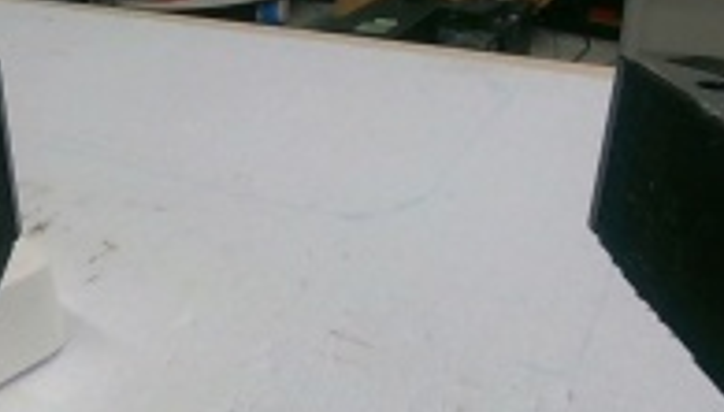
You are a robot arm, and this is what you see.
Query: Which sits further from the lens, pixel (703, 38) or pixel (540, 79)? Reply in plain English.
Result: Of pixel (540, 79) and pixel (703, 38), the one sitting further away is pixel (703, 38).
Query: Is pixel (662, 50) farther from the camera than pixel (651, 220), or is it the other way around? Reply in plain English.
Result: Between pixel (662, 50) and pixel (651, 220), the greater distance from the camera belongs to pixel (662, 50).
Query: Which is nearer to the camera, would you say: pixel (402, 9) or pixel (120, 124)? Reply in plain English.
Result: Between pixel (120, 124) and pixel (402, 9), the nearer to the camera turns out to be pixel (120, 124).
Query: Does pixel (380, 376) fall at a range of less than 540 mm from the camera?
Result: yes
Query: How far is pixel (703, 38) away from pixel (662, 50), in millimeters? Reply in plain English.
Result: The Euclidean distance from pixel (703, 38) to pixel (662, 50) measures 79 mm.
